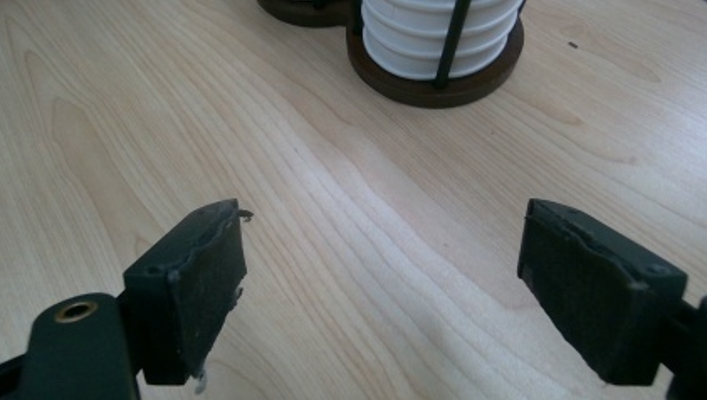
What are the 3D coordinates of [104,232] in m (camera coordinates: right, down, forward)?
(-0.130, 0.017, 0.189)

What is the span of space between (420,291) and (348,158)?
0.262 ft

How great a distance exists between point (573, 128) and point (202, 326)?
0.21 metres

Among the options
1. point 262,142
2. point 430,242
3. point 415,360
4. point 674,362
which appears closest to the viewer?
point 674,362

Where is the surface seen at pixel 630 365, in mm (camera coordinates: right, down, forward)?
(51, 31, 67)

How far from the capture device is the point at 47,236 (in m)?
0.19

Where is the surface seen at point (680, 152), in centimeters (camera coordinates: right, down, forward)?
(17.1, -2.5, 19.0)

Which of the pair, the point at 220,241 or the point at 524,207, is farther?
the point at 524,207

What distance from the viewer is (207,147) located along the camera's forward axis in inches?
8.25

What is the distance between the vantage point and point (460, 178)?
19.1cm

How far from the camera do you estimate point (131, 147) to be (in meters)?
0.21

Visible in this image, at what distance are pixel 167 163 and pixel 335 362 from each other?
0.467 ft

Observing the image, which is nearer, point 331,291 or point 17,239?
point 331,291

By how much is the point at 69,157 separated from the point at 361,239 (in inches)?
7.10

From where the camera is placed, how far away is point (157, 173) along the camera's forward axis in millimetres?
204

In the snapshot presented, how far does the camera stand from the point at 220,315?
0.08 metres

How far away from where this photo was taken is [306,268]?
0.17 meters

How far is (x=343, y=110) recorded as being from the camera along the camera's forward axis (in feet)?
0.70

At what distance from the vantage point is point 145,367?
67 millimetres

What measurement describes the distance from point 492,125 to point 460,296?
0.10m

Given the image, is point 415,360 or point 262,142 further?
point 262,142

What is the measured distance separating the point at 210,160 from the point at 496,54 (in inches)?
6.71

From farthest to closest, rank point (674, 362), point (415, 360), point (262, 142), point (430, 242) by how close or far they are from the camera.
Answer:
point (262, 142) > point (430, 242) > point (415, 360) > point (674, 362)
